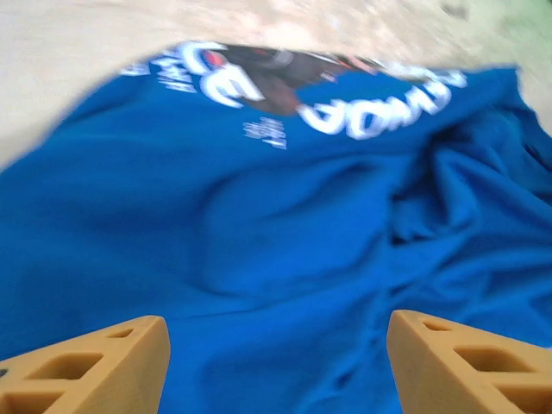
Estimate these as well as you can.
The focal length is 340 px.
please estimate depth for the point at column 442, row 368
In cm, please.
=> 6.5 centimeters
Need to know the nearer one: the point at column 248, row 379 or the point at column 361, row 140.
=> The point at column 248, row 379
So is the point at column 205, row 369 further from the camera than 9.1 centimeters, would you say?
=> Yep
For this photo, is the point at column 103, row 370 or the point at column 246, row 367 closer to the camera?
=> The point at column 103, row 370
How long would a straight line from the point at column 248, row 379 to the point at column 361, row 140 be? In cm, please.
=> 15.9 centimeters
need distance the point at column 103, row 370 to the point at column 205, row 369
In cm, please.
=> 12.4 centimeters
